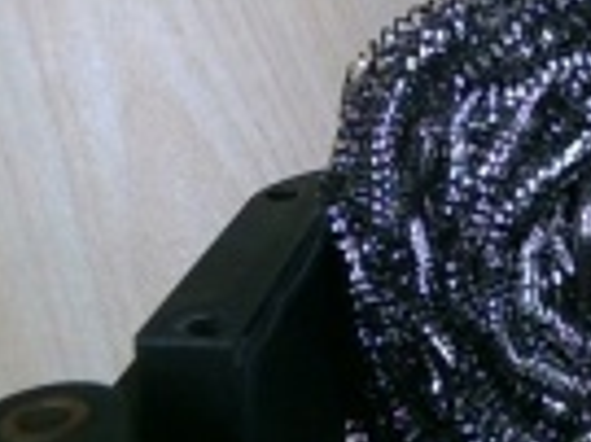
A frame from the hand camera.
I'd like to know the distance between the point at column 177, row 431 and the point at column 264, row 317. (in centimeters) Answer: 1.0cm
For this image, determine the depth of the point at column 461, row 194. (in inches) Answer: 3.2in
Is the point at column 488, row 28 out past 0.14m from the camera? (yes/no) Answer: no
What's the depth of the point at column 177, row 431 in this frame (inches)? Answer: 2.9in
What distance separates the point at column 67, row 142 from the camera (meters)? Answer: 0.163m
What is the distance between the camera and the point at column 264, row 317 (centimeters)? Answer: 7.5cm
